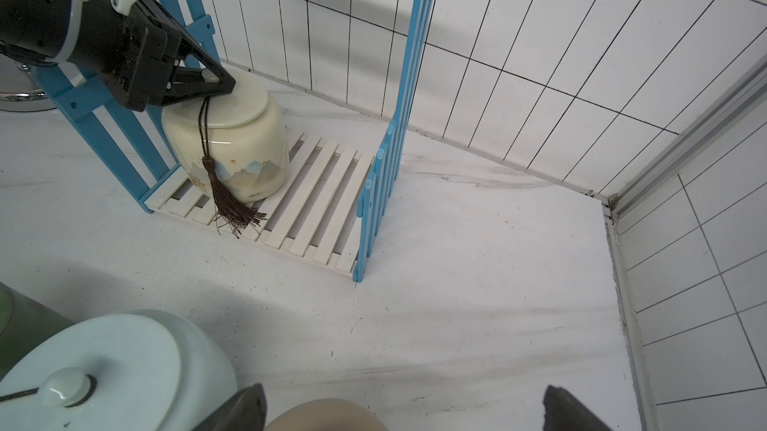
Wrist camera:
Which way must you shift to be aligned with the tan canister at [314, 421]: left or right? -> Left.
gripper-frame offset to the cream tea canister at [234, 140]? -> 18.1 cm left, then 3.9 cm up, then 25.1 cm forward.
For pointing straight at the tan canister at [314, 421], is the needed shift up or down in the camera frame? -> Down.
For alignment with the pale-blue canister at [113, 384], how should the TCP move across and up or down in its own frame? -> 18.1 cm left, then 6.6 cm down.
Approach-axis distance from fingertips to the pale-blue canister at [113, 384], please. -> 5.9 cm.
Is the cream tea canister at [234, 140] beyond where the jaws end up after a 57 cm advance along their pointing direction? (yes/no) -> No.
